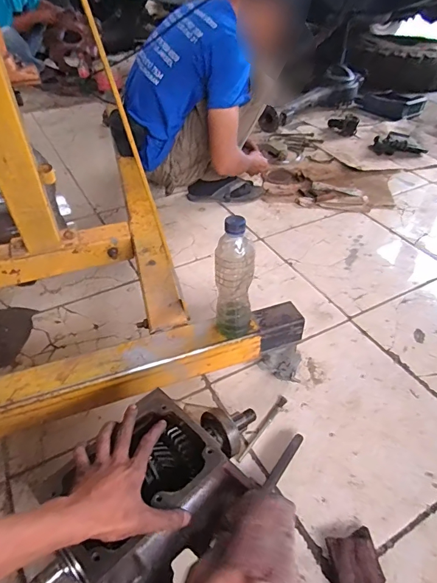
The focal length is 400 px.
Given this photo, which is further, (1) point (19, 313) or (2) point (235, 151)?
(2) point (235, 151)

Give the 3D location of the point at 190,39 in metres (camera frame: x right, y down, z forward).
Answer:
(-0.078, -0.690, 1.100)

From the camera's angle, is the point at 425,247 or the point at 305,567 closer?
the point at 305,567

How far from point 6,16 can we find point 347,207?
2.155m

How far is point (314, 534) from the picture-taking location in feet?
2.113

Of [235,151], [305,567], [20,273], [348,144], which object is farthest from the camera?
[348,144]

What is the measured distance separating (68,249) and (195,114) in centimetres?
57.0

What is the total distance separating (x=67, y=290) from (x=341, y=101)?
1842mm

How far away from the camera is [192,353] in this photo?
2.339ft

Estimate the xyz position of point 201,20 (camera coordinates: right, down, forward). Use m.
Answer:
(-0.048, -0.749, 1.110)

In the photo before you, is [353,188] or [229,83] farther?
[353,188]

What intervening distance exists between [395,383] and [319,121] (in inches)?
60.90

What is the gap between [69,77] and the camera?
2.503 m

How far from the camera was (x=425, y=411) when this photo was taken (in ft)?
2.708

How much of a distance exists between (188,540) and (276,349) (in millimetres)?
394

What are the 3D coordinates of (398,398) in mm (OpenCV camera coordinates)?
(379, 225, 845)

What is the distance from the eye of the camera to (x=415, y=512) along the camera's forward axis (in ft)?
2.182

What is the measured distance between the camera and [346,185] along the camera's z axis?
149.1 centimetres

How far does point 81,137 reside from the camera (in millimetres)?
1856

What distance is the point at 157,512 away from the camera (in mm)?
451

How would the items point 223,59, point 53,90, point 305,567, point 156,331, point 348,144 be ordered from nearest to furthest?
point 305,567 < point 156,331 < point 223,59 < point 348,144 < point 53,90

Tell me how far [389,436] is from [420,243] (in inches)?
28.08

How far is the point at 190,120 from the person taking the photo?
119.6 cm
